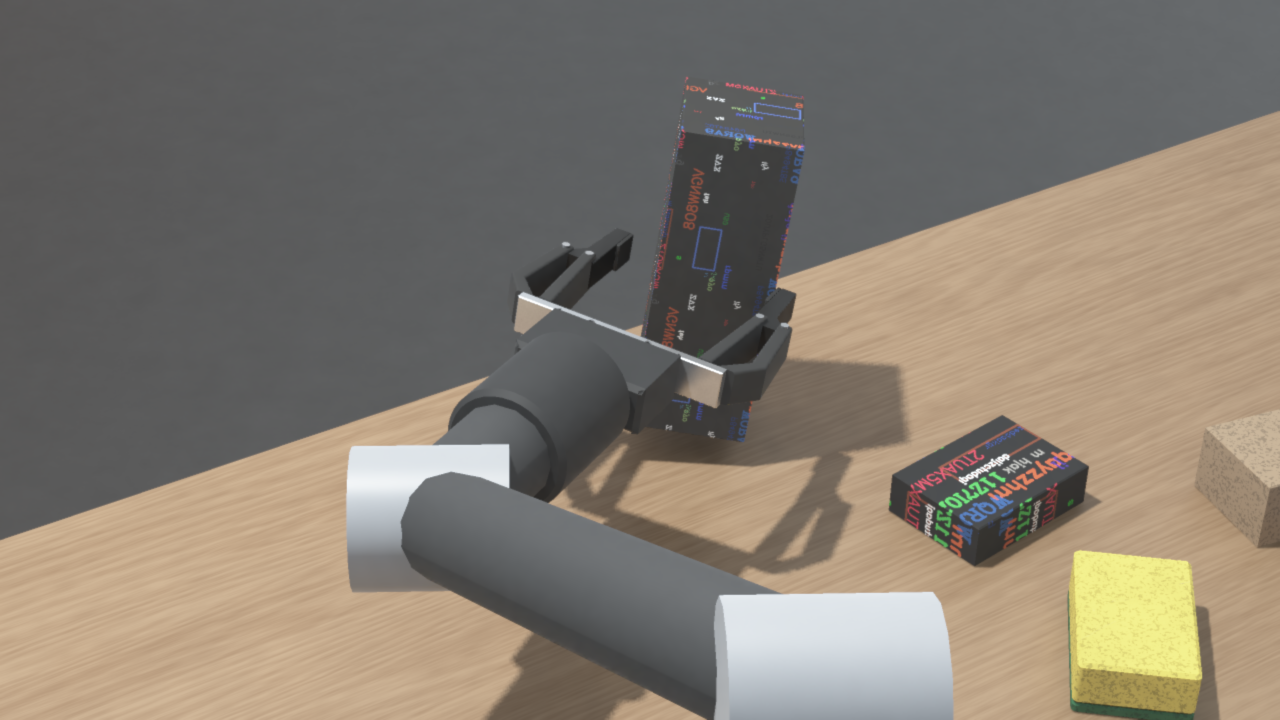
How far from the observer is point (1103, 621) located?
3.887 ft

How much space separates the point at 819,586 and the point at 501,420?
0.832 feet

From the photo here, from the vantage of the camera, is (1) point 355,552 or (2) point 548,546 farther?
(1) point 355,552

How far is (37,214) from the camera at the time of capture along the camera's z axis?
10.923 feet

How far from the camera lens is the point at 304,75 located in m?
3.720

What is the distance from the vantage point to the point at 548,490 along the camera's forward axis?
43.73 inches

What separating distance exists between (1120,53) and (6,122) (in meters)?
1.837

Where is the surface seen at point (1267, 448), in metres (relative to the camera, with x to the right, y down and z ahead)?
(0.359, 0.051, 1.299)

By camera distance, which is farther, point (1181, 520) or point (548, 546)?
point (1181, 520)

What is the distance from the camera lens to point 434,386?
2.978 meters

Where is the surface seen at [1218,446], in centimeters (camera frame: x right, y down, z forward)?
(33.3, 5.0, 130.7)

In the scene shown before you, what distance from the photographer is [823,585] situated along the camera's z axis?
125.7 cm

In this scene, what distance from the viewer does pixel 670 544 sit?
1284mm

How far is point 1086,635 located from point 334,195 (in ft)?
7.723

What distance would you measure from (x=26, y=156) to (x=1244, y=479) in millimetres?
2562

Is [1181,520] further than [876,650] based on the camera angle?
Yes

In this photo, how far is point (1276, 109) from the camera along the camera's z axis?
12.086 ft
